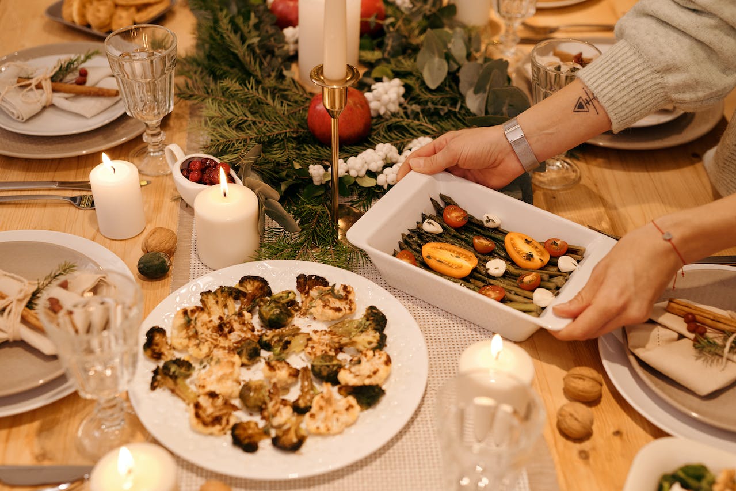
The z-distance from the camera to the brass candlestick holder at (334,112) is 44.2 inches.
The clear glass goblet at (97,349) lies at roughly 37.1 inches from the camera.
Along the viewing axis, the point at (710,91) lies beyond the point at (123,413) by 7.5 inches.
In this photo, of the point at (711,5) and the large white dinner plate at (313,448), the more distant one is the point at (711,5).
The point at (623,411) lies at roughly 41.9 inches from the camera.
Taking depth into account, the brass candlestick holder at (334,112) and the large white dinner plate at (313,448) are 14.3 inches apart.
